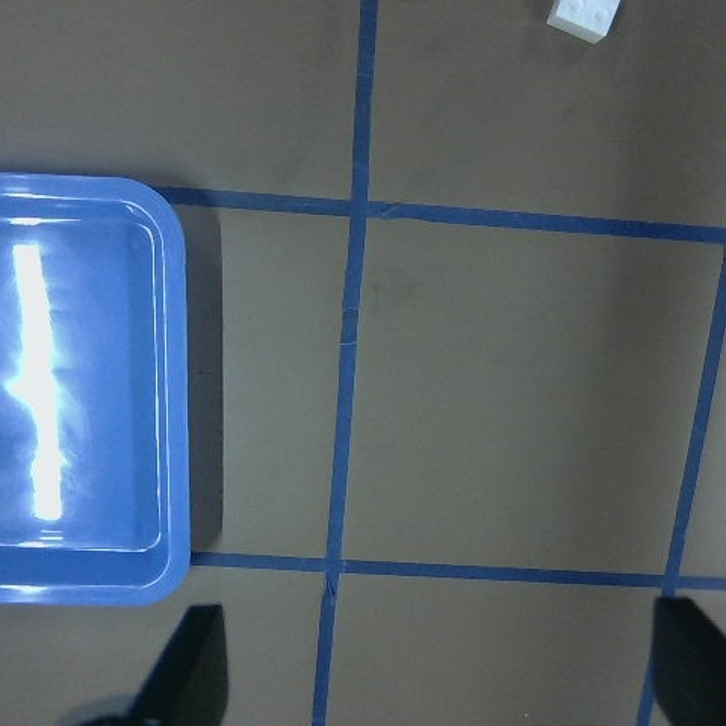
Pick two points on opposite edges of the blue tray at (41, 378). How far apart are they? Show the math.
True size ≈ 26.2 cm
Edge pixels: (42, 176), (42, 601)
Size in pixels = 601 − 176 = 425 px
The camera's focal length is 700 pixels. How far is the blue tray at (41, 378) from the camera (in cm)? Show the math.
Depth = focal length × true size / size in pixels = 700 × 26.2 / 425 = 43.2 cm
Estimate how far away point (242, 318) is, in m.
0.442
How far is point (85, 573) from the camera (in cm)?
45.4
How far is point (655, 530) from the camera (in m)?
0.486
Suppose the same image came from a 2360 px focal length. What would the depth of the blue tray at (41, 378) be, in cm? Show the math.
Depth = focal length × true size / size in pixels = 2360 × 26.2 / 425 = 145.5 cm
